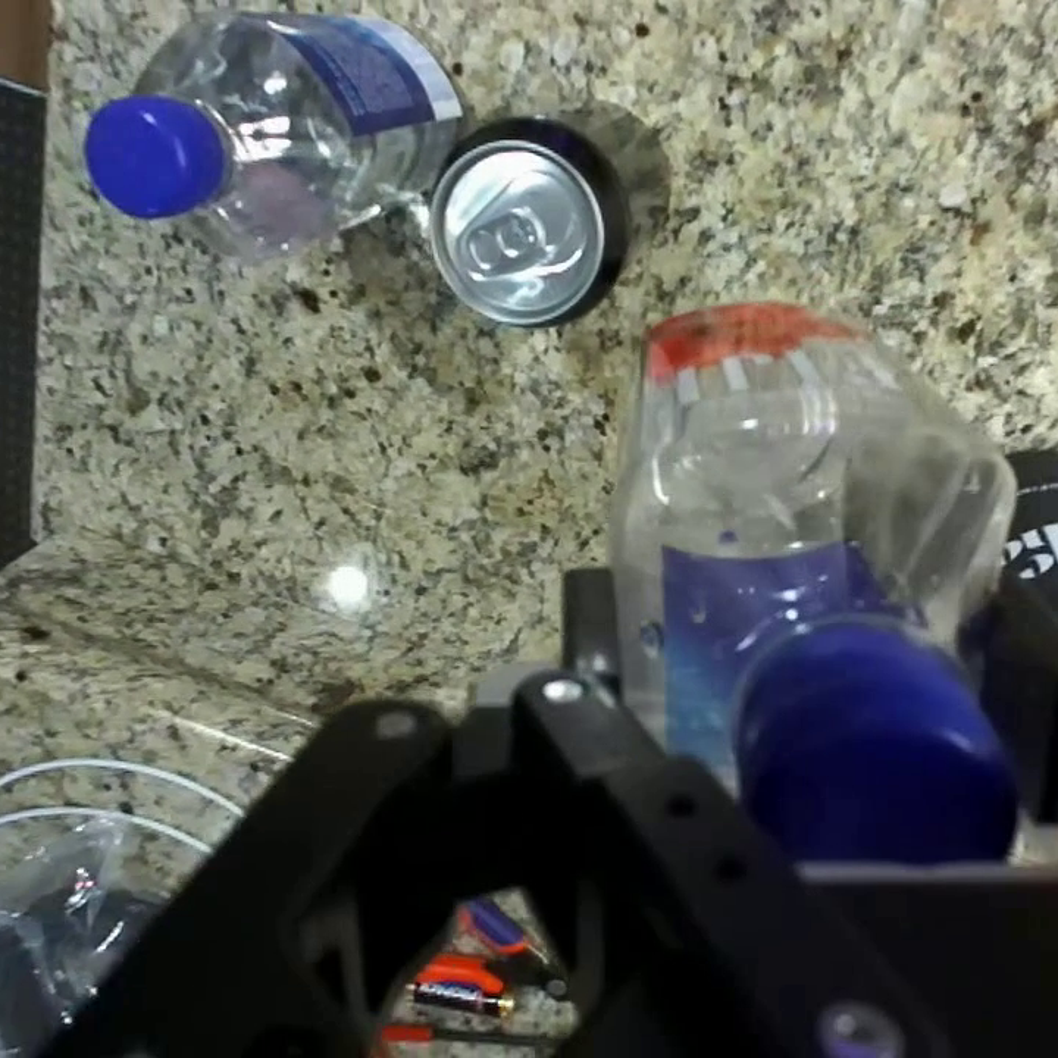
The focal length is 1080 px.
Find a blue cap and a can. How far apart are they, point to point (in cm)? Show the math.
Blue cap: pixel (153, 137), depth ~ 27.3 cm
Can: pixel (551, 185), depth ~ 32.0 cm
Difference across the image ~ 9.9 cm
Depth difference = 32.0 - 27.3 = 4.7 cm
Straight-line distance = sqrt(difference across the image**2 + depth difference**2) = sqrt(9.9**2 + 4.7**2) = 11.0 cm
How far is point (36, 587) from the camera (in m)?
0.50
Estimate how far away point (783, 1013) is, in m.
0.07
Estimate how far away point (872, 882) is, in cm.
9.6
